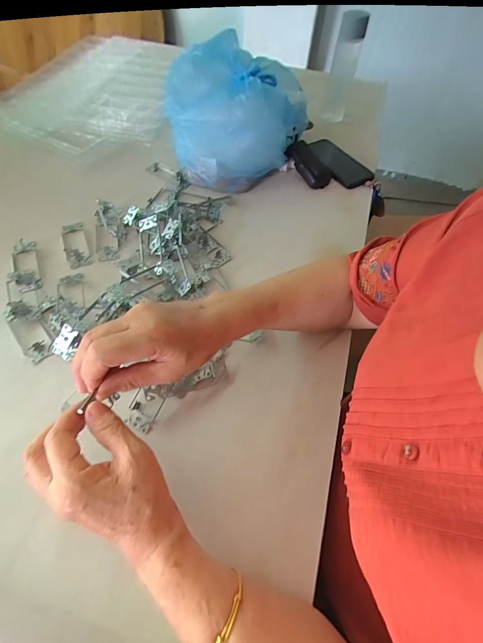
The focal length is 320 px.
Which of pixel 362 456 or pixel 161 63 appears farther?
pixel 161 63

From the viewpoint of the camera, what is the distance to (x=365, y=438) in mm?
283

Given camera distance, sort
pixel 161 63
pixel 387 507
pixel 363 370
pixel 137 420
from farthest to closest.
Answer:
pixel 161 63
pixel 137 420
pixel 363 370
pixel 387 507

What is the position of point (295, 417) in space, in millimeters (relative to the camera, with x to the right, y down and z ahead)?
(69, 123, 409)

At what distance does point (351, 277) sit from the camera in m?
0.380

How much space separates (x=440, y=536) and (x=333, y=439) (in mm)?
202

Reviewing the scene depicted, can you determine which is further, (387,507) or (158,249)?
(158,249)

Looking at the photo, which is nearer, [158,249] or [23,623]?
[23,623]

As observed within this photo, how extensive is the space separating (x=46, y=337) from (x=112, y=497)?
0.276 metres

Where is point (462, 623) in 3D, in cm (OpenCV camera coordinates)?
(11.6, 15.9, 16.9)

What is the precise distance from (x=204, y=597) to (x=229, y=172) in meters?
0.624

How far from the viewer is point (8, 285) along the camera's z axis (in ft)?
1.568

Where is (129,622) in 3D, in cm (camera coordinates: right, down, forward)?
(-10.1, 27.3, 29.2)

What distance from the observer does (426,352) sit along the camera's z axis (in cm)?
25.2

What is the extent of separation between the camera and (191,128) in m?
0.588

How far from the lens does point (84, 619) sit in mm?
286

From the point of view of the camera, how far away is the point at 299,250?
0.643 meters

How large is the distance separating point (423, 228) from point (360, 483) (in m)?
0.245

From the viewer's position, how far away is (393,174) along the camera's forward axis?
1.700 metres

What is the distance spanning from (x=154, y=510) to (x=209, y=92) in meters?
0.664

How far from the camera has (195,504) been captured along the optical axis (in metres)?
0.329

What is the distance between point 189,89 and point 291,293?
0.472m

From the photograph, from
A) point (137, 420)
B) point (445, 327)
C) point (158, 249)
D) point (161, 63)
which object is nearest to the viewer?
point (445, 327)
